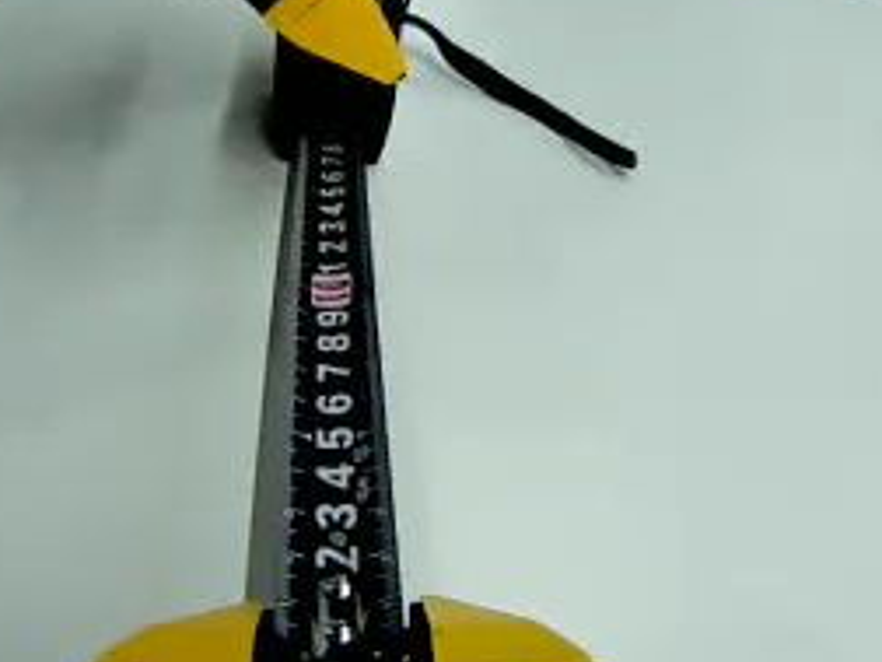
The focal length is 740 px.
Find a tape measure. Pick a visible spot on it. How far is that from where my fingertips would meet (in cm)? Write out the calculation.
Where the fingertips would meet: at (378, 592), depth ≈ 12.5 cm
Tape measure: at (344, 614), depth ≈ 11.9 cm
Ahead = object depth − fingertip depth = 11.9 − 12.5 = -0.6 cm
Right of the fingertips ≈ -0.6 cm
Down from the fingertips ≈ 0.1 cm
Straight-line distance = √(ahead² + right² + down²) = √((-0.6)² + (-0.6)² + 0.1²) = 0.9 cm
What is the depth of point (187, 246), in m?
0.24
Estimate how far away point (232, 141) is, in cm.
28.9
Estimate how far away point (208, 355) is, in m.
0.20
